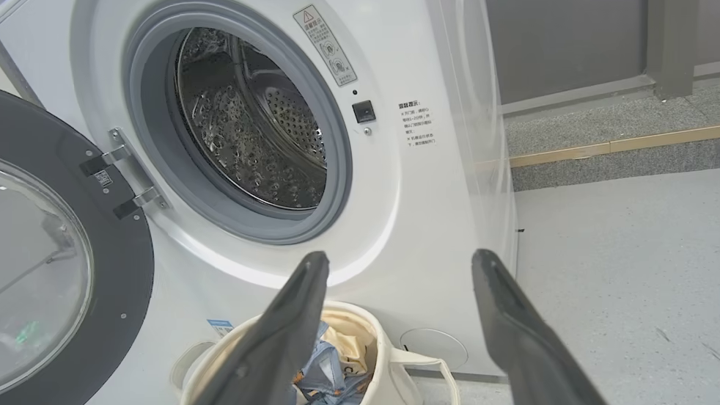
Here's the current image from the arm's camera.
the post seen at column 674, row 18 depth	84.3 cm
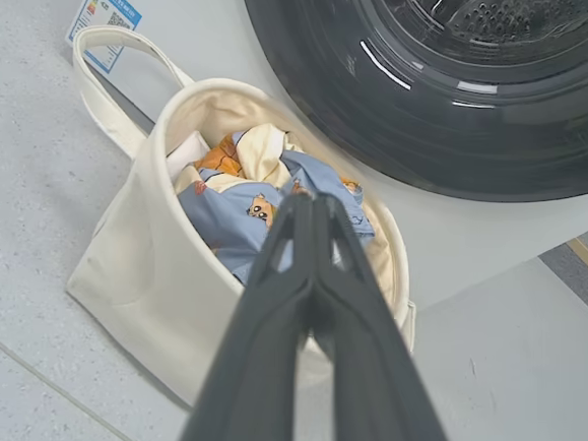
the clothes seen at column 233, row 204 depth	44.8 cm
